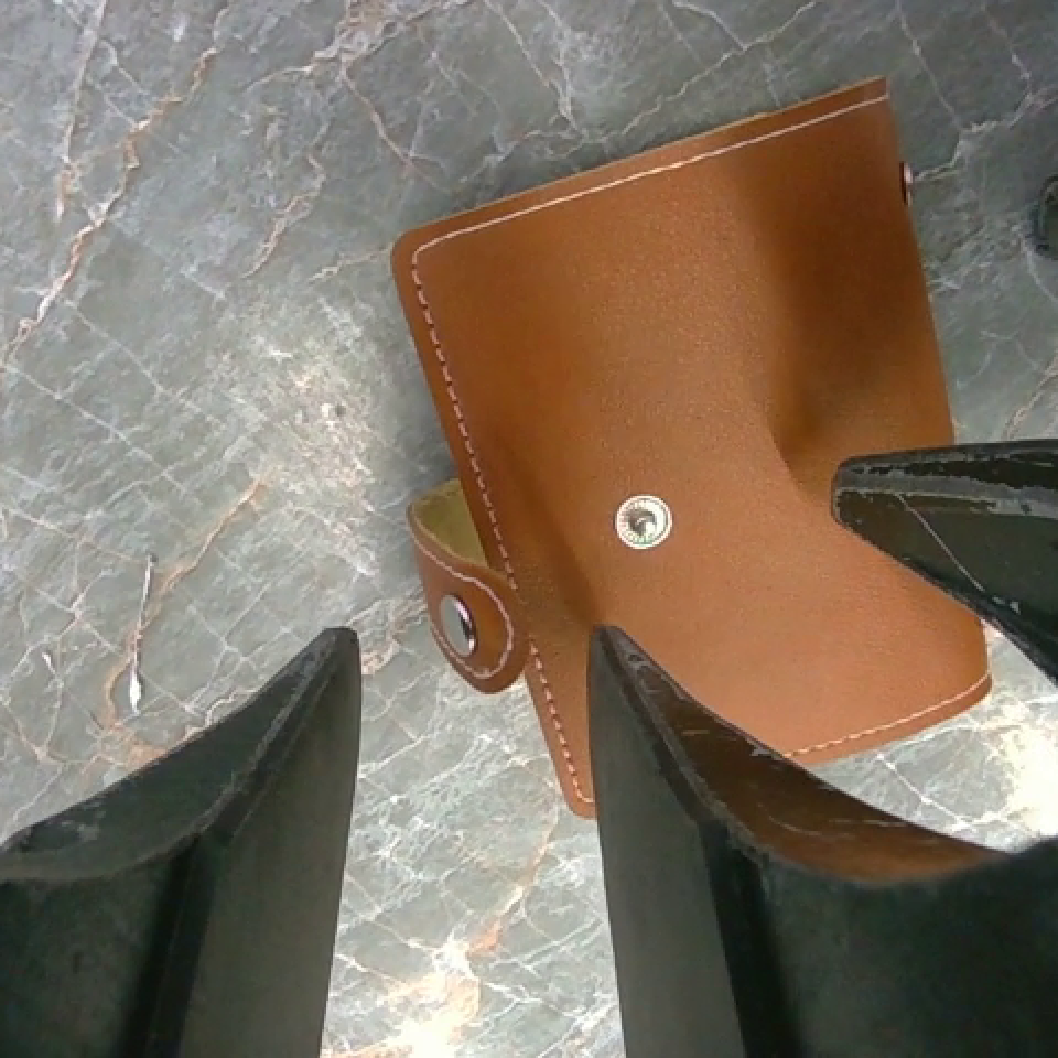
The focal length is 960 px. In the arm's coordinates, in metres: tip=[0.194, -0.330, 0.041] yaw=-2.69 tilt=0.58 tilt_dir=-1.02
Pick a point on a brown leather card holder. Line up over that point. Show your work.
Brown leather card holder: at (671, 325)
Going straight down, the gripper lands at: (474, 629)
Gap right in the image ~ 0.029 m
Gap up in the image ~ 0.049 m
Image right, in the arm's axes = (cos(yaw), sin(yaw)) = (cos(-2.69), sin(-2.69)) = (-0.900, -0.436)
Image up, in the arm's axes = (-sin(yaw), cos(yaw)) = (0.436, -0.900)
Move = gap right * image right + gap up * image up = 0.029 * (-0.900, -0.436) + 0.049 * (0.436, -0.900) = (-0.005, -0.057) m
Target = tip + move = (0.194, -0.330) + (-0.005, -0.057) = (0.189, -0.387) m
Distance to move = sqrt((-0.005)**2 + (-0.057)**2) = 0.057 m
Lined up before the move (within 0.02 m)? 0.057 >= 0.02, so no
